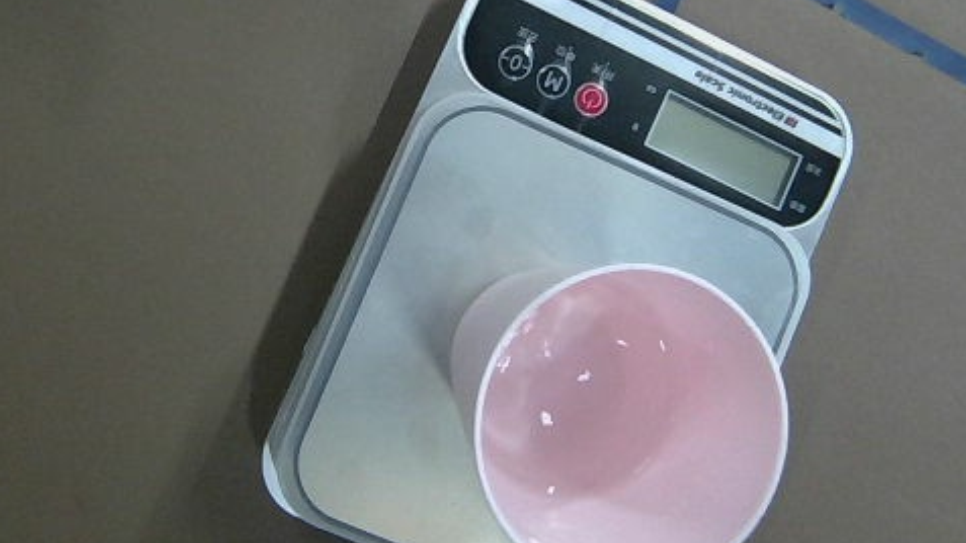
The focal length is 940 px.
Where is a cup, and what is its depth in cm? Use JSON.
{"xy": [622, 394], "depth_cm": 31.3}
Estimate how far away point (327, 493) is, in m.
0.304
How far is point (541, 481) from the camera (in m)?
0.306
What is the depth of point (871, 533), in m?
0.353
